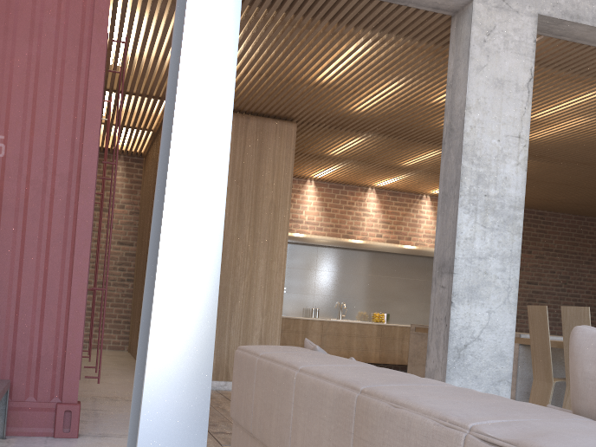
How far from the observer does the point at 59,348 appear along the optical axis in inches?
182

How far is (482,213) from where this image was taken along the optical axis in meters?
5.37

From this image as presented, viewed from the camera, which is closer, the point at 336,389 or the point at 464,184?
the point at 336,389

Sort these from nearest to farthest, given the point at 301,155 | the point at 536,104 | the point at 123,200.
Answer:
the point at 536,104, the point at 301,155, the point at 123,200

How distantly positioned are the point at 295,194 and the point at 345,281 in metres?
1.73

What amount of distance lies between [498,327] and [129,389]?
12.1 feet

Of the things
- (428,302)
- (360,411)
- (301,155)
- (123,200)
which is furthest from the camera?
(428,302)

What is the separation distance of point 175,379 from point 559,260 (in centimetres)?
1465

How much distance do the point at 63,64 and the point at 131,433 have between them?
4208mm

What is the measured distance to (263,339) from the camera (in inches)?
347

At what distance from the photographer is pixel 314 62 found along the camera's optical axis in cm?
715

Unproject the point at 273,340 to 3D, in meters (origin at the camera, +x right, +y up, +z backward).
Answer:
(-0.29, -1.37, -8.86)

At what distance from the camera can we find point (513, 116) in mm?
5495

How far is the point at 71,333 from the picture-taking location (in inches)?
183

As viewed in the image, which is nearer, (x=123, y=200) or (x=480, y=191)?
(x=480, y=191)

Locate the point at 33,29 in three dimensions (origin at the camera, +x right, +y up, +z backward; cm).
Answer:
(-159, 116, -477)

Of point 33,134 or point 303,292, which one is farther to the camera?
point 303,292

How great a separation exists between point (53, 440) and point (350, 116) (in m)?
5.53

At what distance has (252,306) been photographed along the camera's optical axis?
8823 mm

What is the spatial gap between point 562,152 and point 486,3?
4802mm

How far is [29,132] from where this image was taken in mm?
4710

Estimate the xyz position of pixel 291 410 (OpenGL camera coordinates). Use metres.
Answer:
(-0.02, -0.67, -2.66)

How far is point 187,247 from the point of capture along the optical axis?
3.14 feet
